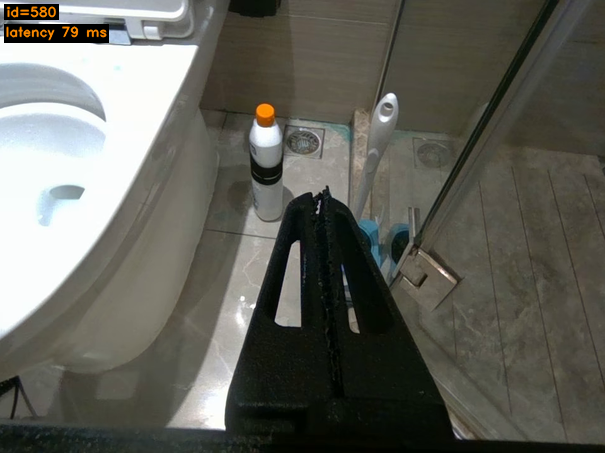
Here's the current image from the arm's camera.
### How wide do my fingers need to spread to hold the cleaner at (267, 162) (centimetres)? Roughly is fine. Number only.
6

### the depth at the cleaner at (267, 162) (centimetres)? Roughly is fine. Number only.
74

